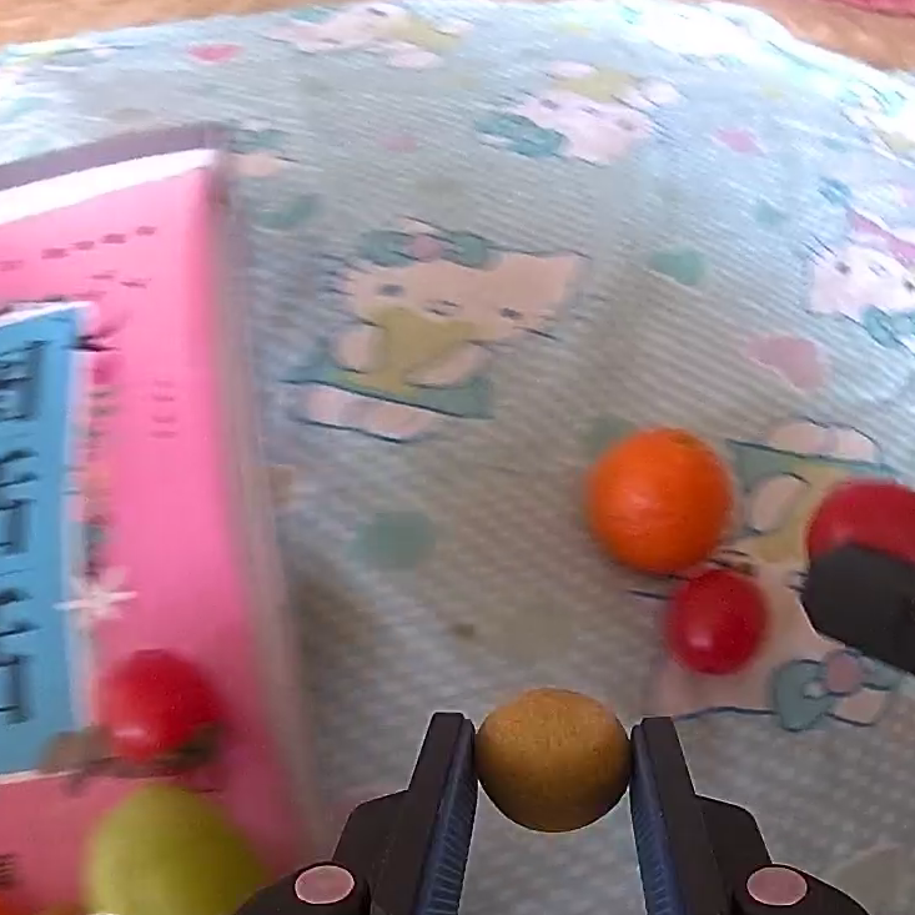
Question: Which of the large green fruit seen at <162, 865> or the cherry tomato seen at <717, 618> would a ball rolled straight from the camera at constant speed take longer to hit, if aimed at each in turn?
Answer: the cherry tomato

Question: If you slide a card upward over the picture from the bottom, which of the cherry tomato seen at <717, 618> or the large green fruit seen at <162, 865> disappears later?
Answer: the cherry tomato

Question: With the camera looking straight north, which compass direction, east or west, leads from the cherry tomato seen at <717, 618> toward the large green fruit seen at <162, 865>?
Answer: west

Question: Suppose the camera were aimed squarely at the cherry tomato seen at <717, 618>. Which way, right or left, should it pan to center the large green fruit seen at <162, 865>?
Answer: left

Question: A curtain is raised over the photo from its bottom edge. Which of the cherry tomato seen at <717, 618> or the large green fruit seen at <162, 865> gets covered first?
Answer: the large green fruit

